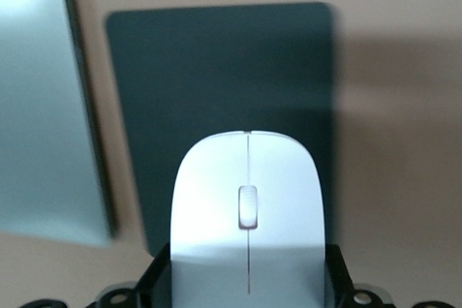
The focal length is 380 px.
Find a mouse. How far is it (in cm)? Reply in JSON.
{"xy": [248, 223], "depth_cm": 14.2}
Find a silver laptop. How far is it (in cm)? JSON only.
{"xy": [33, 179], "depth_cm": 31.0}
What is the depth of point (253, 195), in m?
0.144
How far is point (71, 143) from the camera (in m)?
0.288
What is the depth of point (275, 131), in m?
0.257
